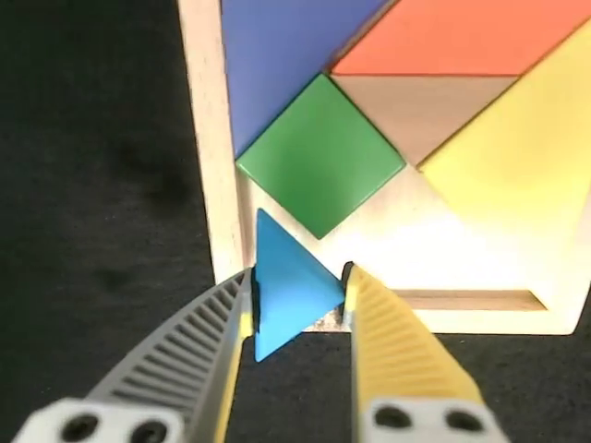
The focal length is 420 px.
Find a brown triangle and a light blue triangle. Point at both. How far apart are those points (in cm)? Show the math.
Brown triangle: pixel (417, 111), depth ≈ 11.9 cm
Light blue triangle: pixel (298, 290), depth ≈ 11.7 cm
Gap in the image plane ≈ 6.1 cm
Depth gap = 11.9 - 11.7 = 0.2 cm
Total distance = √(gap in the image plane² + depth gap²) = √(6.1² + 0.2²) = 6.1 cm
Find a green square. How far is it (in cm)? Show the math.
Location: (320, 159)
Opposite edges: (279, 203), (364, 117)
Span in the image = √((364 - 279)² + (203 - 117)²) = 121 px
True span ≈ 3.6 cm
Depth = focal length × true span / span in the image = 420 × 3.6 / 121 = 12.5 cm
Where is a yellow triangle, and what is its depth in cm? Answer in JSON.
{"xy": [512, 173], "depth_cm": 12.5}
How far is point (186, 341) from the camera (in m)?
0.093
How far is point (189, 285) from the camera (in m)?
0.149
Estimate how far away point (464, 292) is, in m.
0.146
